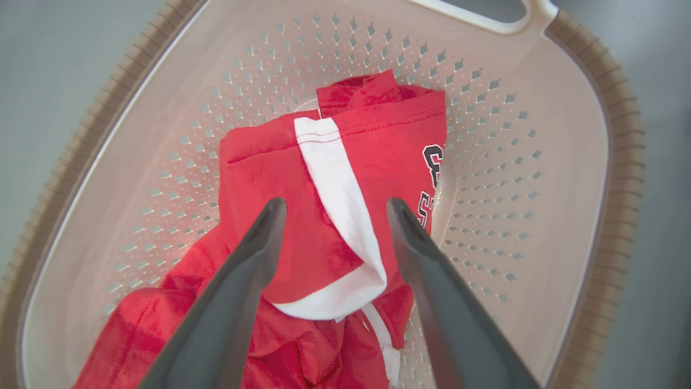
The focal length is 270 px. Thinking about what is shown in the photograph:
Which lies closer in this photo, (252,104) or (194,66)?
(194,66)

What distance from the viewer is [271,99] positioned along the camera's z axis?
0.229 m

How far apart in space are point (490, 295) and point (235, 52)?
21.9 cm

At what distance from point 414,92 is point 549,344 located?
0.165m

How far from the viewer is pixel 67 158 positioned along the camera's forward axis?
0.124 meters

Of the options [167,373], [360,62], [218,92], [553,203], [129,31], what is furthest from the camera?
[129,31]

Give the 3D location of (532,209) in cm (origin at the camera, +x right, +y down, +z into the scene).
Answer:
(9.9, 1.3, 13.9)

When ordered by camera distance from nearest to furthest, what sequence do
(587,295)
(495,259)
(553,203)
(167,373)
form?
(167,373)
(587,295)
(553,203)
(495,259)

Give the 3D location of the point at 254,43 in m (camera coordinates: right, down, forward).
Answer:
(-0.064, -0.100, 0.183)

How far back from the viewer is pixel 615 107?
107 millimetres

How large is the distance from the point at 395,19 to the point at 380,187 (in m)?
0.107

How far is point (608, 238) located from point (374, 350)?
138 millimetres

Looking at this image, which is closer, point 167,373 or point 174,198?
point 167,373

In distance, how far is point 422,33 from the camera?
0.165m

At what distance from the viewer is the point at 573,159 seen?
0.123m

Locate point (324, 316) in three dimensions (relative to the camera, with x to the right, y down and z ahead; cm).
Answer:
(-1.2, 7.3, 14.6)

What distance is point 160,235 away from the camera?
0.192 meters

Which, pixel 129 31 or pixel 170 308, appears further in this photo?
pixel 129 31

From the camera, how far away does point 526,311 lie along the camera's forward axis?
11.8 cm

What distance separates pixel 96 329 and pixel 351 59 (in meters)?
0.249

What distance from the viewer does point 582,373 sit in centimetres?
8.7

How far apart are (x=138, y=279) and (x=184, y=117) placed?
0.389 feet

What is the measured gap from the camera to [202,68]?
166mm
